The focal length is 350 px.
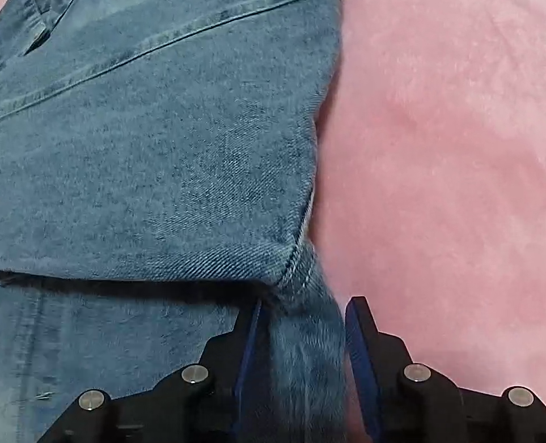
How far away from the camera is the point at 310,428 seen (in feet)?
0.373

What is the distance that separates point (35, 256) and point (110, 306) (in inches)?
2.18

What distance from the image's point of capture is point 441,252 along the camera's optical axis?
0.470ft

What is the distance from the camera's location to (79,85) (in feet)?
0.652

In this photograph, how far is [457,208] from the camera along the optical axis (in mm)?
145

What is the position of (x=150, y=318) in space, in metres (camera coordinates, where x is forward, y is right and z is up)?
(0.146, -0.056, -0.043)

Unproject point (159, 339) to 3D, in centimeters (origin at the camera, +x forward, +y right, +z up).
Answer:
(14.2, -5.1, -5.1)

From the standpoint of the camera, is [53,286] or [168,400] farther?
[53,286]

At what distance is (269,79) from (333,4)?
67 mm

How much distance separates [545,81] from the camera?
144 mm

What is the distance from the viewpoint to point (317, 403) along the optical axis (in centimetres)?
11.7

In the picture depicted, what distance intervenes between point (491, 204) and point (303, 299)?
0.326 ft

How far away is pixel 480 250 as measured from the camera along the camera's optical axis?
5.42 inches

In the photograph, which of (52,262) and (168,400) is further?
(52,262)

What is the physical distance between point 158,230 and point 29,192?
107 millimetres

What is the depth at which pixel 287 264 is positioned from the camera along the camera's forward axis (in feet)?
0.406

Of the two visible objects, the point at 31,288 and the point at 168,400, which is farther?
the point at 31,288

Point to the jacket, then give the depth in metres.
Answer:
(129, 128), 0.170 metres
